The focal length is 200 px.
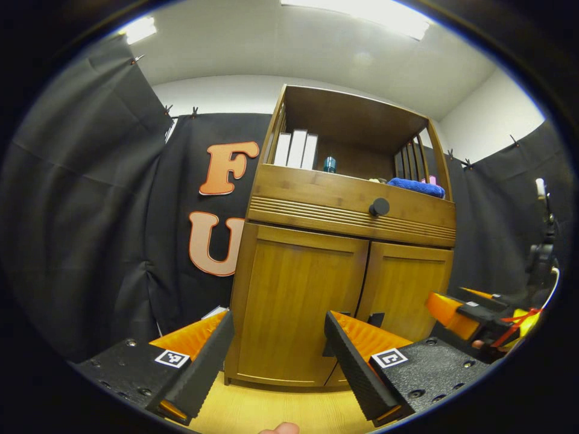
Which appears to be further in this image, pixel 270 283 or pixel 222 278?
pixel 222 278

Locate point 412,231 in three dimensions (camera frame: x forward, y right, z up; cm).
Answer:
(38.3, 28.6, -3.7)

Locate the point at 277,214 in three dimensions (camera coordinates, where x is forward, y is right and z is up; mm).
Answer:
(381, -24, 5)

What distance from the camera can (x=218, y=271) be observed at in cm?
70.9

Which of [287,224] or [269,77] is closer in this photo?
[287,224]

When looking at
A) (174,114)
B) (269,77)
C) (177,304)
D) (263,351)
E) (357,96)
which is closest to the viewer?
(263,351)

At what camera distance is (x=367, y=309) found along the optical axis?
1.170 feet

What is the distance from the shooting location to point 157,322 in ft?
2.042

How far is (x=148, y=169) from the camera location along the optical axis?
28.92 inches

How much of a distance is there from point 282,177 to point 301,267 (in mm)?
216

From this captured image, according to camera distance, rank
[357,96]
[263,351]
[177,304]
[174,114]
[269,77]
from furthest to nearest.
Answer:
[269,77] > [174,114] > [177,304] > [357,96] > [263,351]

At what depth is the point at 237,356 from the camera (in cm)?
33.9

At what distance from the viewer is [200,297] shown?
70.2cm

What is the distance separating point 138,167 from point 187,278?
0.622 m

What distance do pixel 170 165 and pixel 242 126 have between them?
1.371 feet

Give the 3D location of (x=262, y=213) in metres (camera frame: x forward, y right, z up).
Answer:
(0.382, -0.053, 0.008)

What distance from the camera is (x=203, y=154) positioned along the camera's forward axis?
0.803m

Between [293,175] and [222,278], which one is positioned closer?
[293,175]

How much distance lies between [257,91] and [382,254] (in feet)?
5.294

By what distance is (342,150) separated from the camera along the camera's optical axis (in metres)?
0.778

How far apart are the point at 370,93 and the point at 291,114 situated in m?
1.613

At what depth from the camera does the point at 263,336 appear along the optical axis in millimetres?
346

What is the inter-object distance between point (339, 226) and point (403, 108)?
1.901 ft
